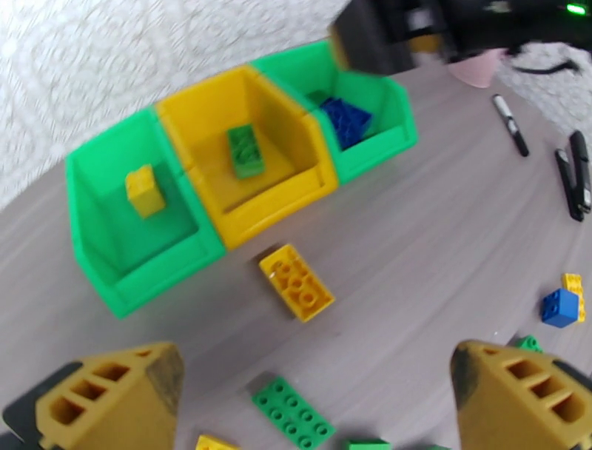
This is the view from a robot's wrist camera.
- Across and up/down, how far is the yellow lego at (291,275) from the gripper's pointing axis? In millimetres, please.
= 17 left, 80 down
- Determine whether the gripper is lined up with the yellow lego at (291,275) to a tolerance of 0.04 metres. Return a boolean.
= False
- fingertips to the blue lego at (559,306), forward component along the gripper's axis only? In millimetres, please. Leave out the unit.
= 97
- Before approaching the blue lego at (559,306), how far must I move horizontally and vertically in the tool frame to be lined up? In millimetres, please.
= 259 right, 104 down
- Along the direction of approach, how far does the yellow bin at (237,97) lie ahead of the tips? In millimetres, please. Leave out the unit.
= 315
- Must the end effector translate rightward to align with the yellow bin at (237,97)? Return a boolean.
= False
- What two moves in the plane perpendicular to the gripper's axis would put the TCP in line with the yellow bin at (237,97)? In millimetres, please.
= 88 left, 51 up
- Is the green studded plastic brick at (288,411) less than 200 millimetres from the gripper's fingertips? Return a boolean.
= True
